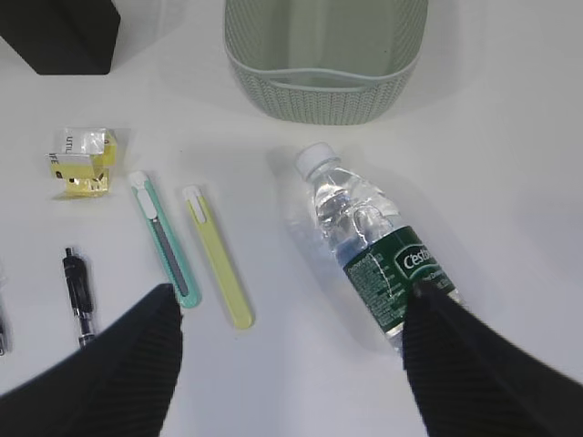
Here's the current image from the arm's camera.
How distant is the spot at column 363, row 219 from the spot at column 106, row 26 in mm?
312
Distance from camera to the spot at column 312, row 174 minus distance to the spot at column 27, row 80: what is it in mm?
-89
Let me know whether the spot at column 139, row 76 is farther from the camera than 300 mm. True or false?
True.
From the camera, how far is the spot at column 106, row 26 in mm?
432
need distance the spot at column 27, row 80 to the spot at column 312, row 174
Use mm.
306
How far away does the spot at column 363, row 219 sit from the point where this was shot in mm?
323
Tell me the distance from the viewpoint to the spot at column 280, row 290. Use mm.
360
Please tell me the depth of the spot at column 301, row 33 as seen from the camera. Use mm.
443
